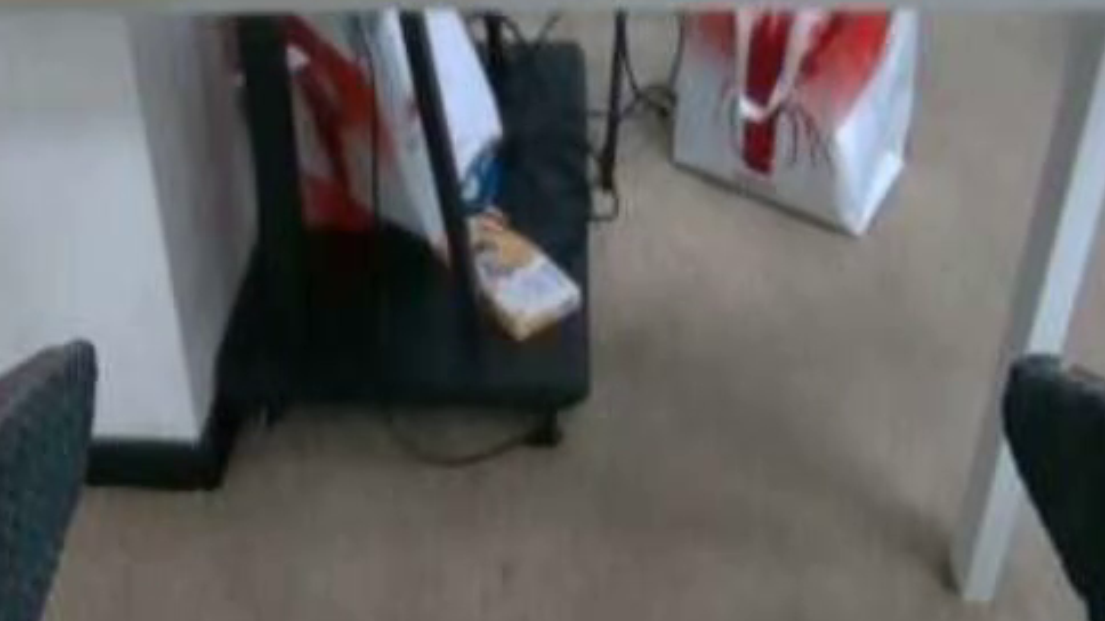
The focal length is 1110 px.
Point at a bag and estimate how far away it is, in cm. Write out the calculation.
Pixel: (793, 101)
Endpoints: (677, 107), (909, 125)
Size in the image = √((909 - 677)² + (125 - 107)²) = 233 px
Real size ≈ 32.1 cm
Distance = focal length × real size / size in the image = 1110 × 32.1 / 233 = 152.9 cm
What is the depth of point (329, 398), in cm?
122.4
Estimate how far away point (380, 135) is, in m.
1.199
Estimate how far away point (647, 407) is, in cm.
128.5
